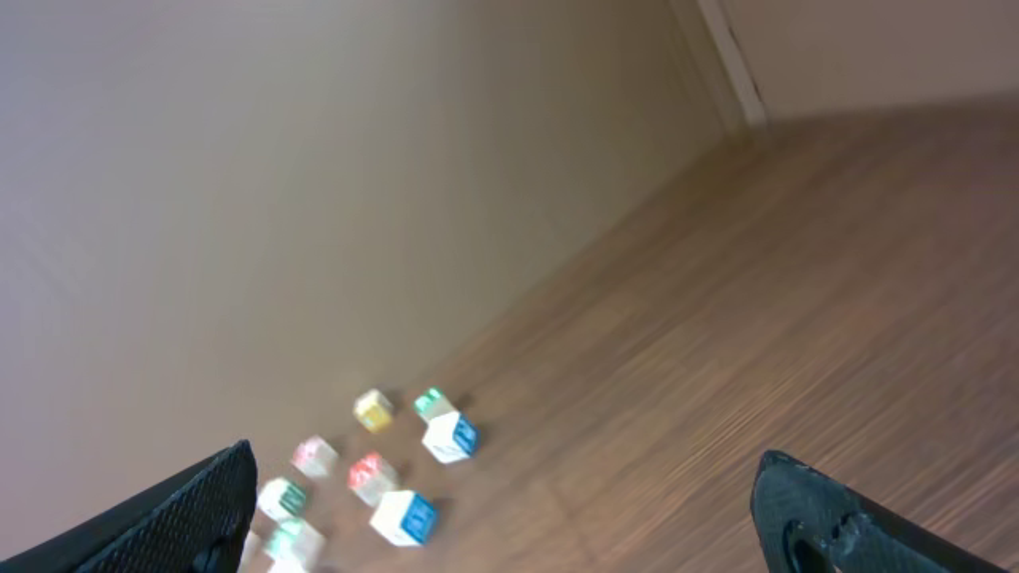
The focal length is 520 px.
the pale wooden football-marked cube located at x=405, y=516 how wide 4.5 centimetres
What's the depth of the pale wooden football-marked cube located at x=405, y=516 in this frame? 39.5 centimetres
